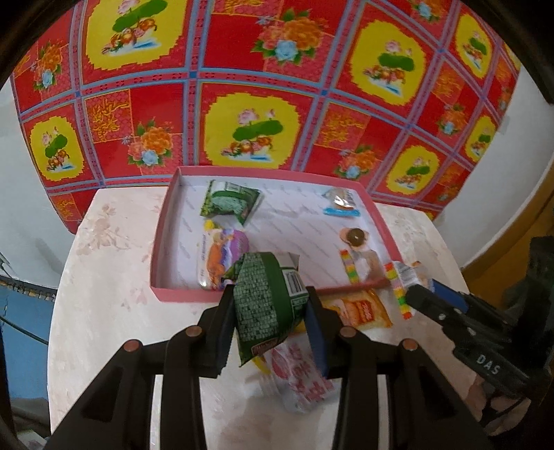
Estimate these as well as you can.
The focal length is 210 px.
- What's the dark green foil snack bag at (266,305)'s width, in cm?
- 3.7cm
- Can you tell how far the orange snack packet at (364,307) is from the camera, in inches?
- 7.6in
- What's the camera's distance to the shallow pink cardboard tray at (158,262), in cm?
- 18.1cm
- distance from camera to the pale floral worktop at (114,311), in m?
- 0.156m
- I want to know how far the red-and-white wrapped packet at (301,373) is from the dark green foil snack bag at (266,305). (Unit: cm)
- 8.2cm
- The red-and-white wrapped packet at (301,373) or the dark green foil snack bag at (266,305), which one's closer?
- the dark green foil snack bag
